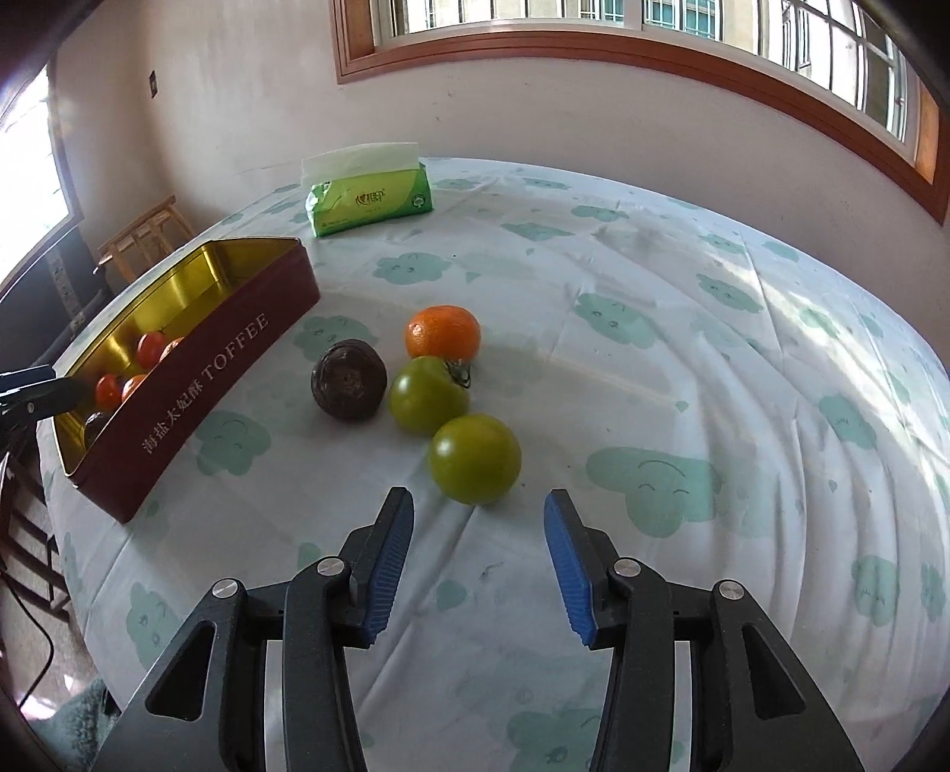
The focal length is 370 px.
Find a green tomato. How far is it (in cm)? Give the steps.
Pixel: (473, 454)
Edge pixels: (428, 459), (521, 459)
Size in pixels = 521 - 428 = 93 px
Real size ≈ 3.5 cm
Distance = focal length × real size / size in pixels = 370 × 3.5 / 93 = 13.9 cm
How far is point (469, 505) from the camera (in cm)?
15.0
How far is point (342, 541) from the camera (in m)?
0.140
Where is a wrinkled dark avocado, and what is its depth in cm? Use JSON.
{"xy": [348, 382], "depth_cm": 17.0}
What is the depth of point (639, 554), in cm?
13.1
